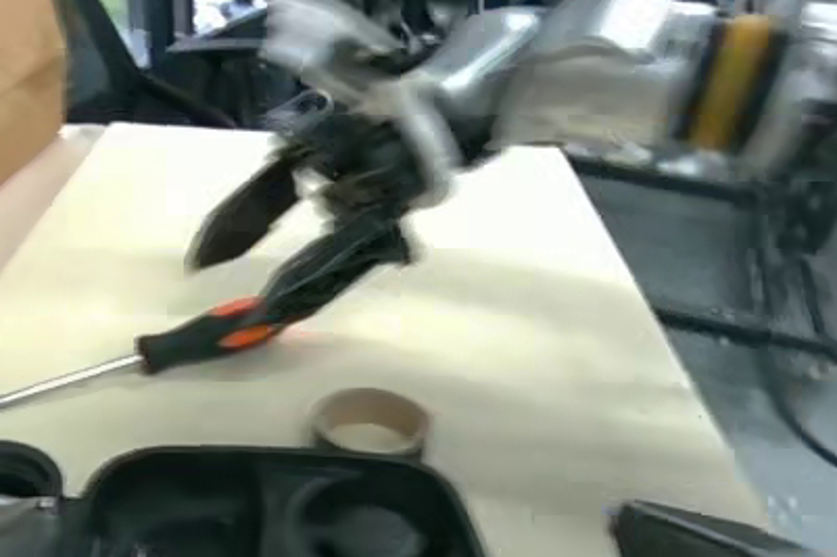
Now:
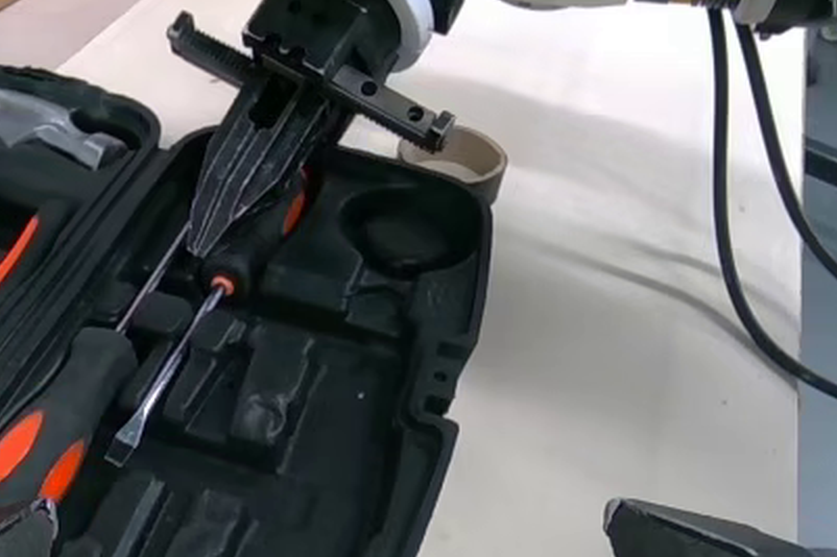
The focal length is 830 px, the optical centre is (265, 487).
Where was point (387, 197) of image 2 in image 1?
[333, 493]
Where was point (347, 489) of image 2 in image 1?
out of view
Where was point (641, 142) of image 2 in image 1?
[531, 361]
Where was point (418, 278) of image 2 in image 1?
out of view
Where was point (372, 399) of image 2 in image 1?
out of view
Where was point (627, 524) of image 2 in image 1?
on the gripper
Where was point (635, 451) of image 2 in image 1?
out of view
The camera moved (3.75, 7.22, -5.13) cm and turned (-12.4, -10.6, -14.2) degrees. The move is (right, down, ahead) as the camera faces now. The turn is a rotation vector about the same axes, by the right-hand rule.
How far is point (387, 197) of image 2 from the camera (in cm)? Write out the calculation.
Same point in image 1: (333, 493)
Lens distortion: small
With the camera's turn undone = (333, 493) rotated by (12.4, 10.6, 14.2) degrees = (513, 347)
Shift in y = 347 - 197 = 150 px
Pixels from centre = 347 - 487 = -140 px
Depth = (focal length * move down - pixels from centre * move ahead) / shift = (830 * 7.22 - (-140) * (-5.13)) / 150 = (5992.6 - 718.2) / 150 = 5274.4 / 150 = 35.2 cm
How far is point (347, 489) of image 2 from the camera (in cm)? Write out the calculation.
Same point in image 1: out of view, so can't triangulate
Depth ~ 26.3 cm
